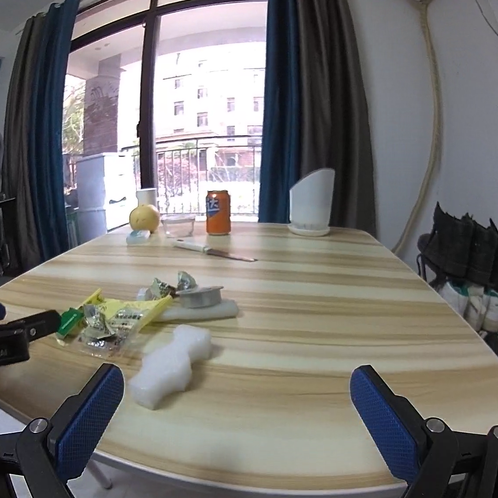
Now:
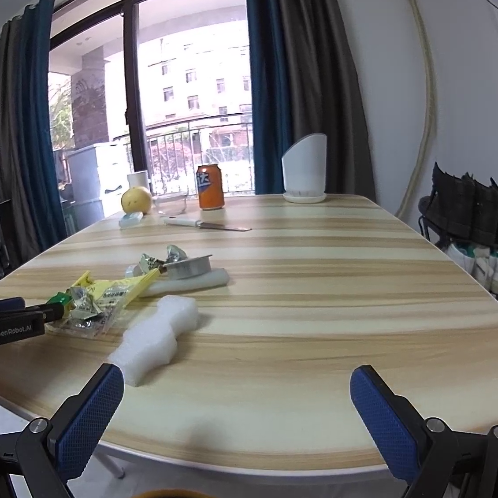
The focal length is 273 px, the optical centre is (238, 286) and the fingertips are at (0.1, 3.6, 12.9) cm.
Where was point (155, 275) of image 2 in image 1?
[168, 302]
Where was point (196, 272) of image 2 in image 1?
[208, 302]
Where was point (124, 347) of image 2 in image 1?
[143, 372]
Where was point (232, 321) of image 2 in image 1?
[242, 353]
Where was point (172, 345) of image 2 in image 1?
[188, 373]
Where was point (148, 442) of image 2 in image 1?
[164, 461]
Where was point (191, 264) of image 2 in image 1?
[204, 294]
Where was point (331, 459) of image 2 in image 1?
[330, 481]
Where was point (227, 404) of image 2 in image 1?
[238, 430]
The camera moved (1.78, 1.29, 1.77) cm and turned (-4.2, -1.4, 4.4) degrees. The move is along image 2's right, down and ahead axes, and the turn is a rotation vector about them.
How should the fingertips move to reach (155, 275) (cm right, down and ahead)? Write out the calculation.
Match in image 1: (168, 302)
Lens distortion: small
Without the rotation = (168, 302) rotated by (4.2, 1.4, -4.4) degrees = (176, 287)
Disparity in x = 176 − 155 = 21 px
Pixels from centre = 176 − 238 = -62 px
Depth = (focal length × move right − pixels from centre × move ahead) / disparity = (273 × 1.78 − (-62) × 1.77) / 21 = (485.94 − (-109.74)) / 21 = 595.68 / 21 = 28.4 cm
Right of the camera ≈ -8.9 cm
Down from the camera ≈ -1.2 cm
Offset = (right, down, depth) − fingertips = (-8.9, -1.2, 28.4) − (0.1, 3.6, 12.9) = (-9.0, -4.8, 15.5) cm
Between the fingers? no
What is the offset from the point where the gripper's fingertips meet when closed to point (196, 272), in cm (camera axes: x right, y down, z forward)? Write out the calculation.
Match in image 1: (208, 302)
Lens distortion: small
Without the rotation = (208, 302) rotated by (4.2, 1.4, -4.4) degrees = (215, 284)
Disparity in x = 215 − 196 = 19 px
Pixels from centre = 215 − 238 = -23 px
Depth = (focal length × move right − pixels from centre × move ahead) / disparity = (273 × 1.78 − (-23) × 1.77) / 19 = (485.94 − (-40.71)) / 19 = 526.65 / 19 = 27.7 cm
Right of the camera = (x − centre x) × depth / focal length = (196 − 238) × 27.7 / 273 = -4.3 cm
Down from the camera = (y − centre y) × depth / focal length = (272 − 286) × 27.7 / 273 = -1.4 cm
Offset = (right, down, depth) − fingertips = (-4.3, -1.4, 27.7) − (0.1, 3.6, 12.9) = (-4.4, -5.0, 14.8) cm
Between the fingers? no
